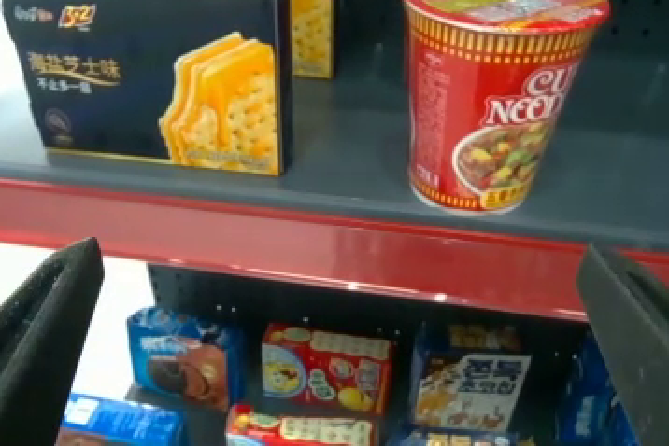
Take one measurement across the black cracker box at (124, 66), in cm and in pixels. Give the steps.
Real size ~ 14.1 cm
Endpoints: (20, 61), (289, 76)
Size in pixels = sqrt((289 - 20)**2 + (76 - 61)**2) = 269 px
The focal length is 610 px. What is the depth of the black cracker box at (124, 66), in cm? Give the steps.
Distance from the camera = focal length * real size / size in pixels = 610 * 14.1 / 269 = 32.0 cm
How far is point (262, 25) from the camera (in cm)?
28.9
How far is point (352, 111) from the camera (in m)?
0.391
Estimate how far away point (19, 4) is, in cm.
29.9
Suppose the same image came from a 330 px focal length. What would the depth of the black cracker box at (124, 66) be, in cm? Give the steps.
Distance from the camera = focal length * real size / size in pixels = 330 * 14.1 / 269 = 17.3 cm
